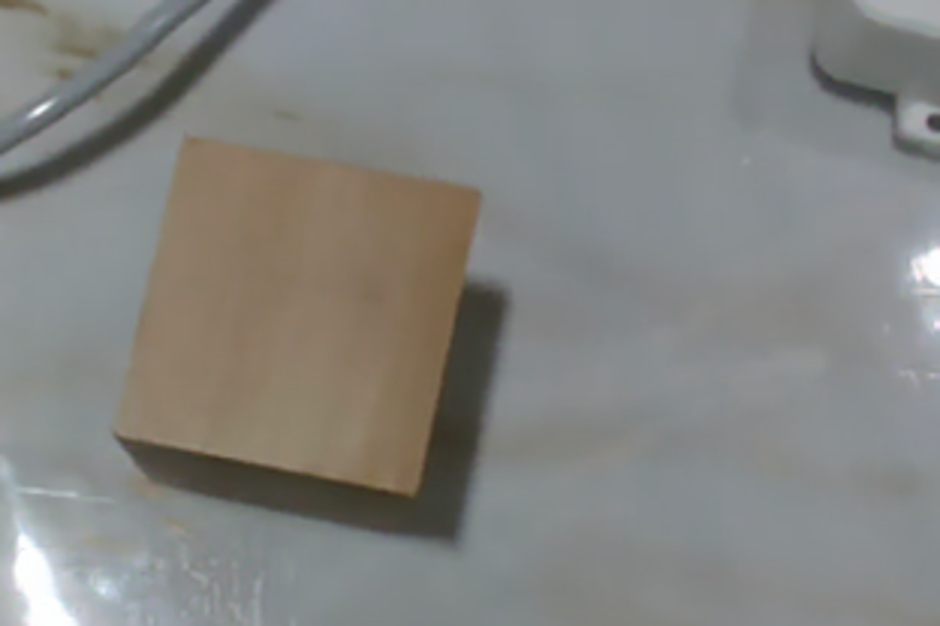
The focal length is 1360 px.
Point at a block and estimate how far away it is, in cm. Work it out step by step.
Position in the image: (311, 263)
Edge pixels: (267, 464), (330, 163)
Size in pixels = sqrt((330 - 267)^2 + (464 - 163)^2) = 308 px
Physical size ≈ 5.9 cm
Depth = focal length * physical size / size in pixels = 1360 * 5.9 / 308 = 26.1 cm
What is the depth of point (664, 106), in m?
0.320
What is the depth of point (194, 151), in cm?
26.0
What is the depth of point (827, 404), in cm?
30.7
